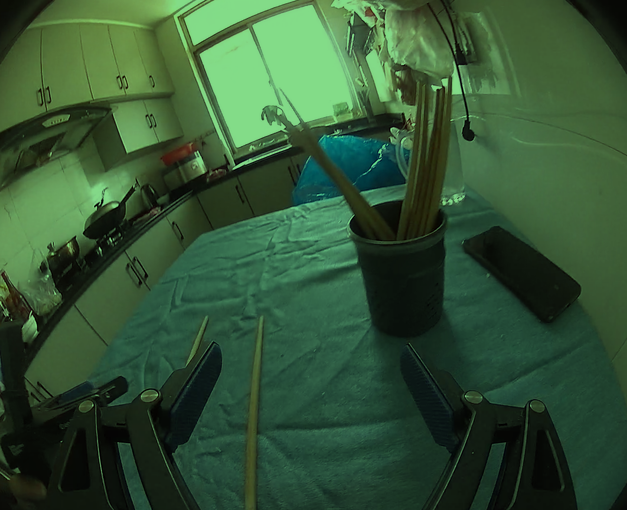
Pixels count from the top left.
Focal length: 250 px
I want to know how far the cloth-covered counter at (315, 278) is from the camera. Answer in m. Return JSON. {"answer_m": 0.328}
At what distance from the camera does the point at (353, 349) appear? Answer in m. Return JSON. {"answer_m": 0.215}
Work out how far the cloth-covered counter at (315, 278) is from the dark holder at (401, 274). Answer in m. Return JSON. {"answer_m": 0.168}
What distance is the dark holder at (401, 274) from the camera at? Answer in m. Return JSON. {"answer_m": 0.172}
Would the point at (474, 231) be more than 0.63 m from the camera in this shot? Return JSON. {"answer": false}
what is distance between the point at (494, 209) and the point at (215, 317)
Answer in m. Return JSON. {"answer_m": 0.472}
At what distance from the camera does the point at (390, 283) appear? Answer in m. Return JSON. {"answer_m": 0.181}
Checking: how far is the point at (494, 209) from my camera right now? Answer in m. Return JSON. {"answer_m": 0.338}
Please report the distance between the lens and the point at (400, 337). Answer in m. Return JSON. {"answer_m": 0.210}
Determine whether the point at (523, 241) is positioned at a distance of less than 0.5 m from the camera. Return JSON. {"answer": true}
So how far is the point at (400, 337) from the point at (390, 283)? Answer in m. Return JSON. {"answer_m": 0.064}
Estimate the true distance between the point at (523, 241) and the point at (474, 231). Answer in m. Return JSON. {"answer_m": 0.077}
